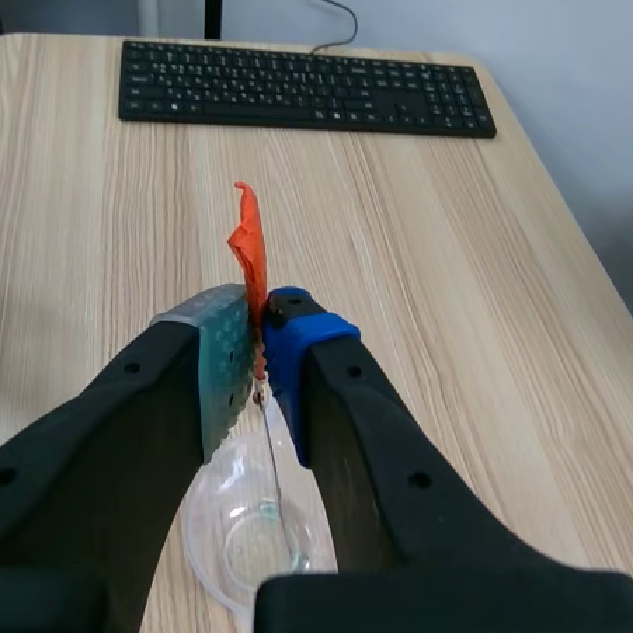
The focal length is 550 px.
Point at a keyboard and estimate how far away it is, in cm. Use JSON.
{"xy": [171, 83], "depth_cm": 56.6}
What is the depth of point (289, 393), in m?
0.11
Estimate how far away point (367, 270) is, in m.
0.50
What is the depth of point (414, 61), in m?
0.68
